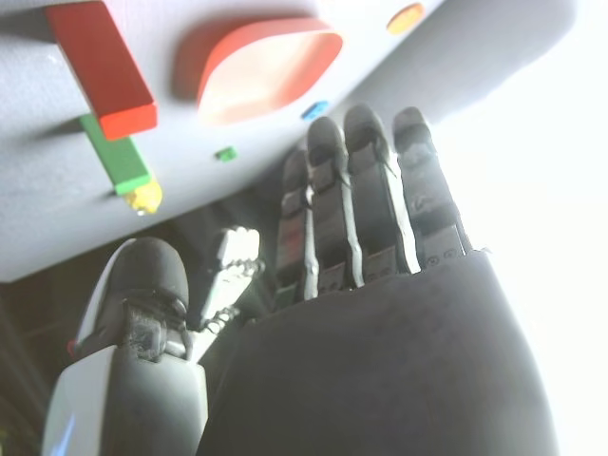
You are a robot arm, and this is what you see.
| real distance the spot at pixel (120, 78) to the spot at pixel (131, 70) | 0.7 cm. |
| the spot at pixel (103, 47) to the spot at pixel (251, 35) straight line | 11.4 cm. |
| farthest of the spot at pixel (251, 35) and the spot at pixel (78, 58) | The spot at pixel (251, 35). |
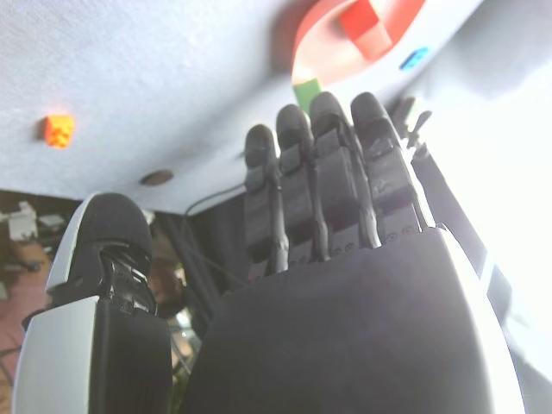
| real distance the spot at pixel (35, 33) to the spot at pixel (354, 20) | 27.4 cm. |
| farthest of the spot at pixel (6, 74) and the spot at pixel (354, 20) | The spot at pixel (354, 20). |
